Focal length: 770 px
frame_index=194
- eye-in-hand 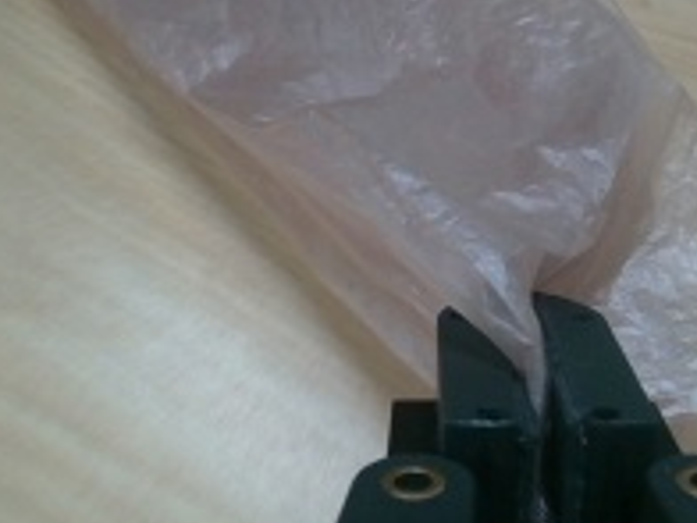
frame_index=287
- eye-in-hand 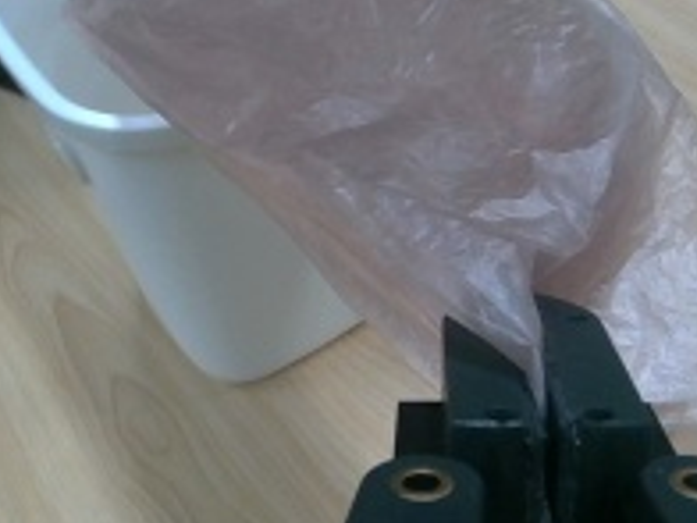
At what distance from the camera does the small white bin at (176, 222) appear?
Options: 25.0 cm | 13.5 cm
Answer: 25.0 cm
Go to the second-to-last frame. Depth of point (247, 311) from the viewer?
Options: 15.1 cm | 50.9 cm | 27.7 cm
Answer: 15.1 cm
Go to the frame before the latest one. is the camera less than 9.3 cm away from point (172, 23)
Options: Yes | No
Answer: No
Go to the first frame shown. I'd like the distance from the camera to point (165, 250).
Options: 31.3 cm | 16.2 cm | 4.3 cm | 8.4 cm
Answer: 16.2 cm
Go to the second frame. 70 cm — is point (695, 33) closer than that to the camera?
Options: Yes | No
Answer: Yes
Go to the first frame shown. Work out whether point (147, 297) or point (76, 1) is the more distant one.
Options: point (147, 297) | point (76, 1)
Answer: point (76, 1)
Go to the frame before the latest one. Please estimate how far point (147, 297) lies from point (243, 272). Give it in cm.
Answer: 1.9 cm
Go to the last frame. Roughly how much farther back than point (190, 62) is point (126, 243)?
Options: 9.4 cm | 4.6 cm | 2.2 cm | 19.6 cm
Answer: 9.4 cm
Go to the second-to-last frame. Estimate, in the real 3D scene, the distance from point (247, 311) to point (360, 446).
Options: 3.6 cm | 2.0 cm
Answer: 3.6 cm
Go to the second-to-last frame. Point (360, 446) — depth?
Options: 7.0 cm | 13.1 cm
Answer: 13.1 cm
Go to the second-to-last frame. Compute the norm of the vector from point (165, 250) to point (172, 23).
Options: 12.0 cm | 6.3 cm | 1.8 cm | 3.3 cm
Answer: 6.3 cm
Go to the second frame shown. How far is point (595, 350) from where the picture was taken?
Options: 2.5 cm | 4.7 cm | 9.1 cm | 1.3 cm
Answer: 9.1 cm
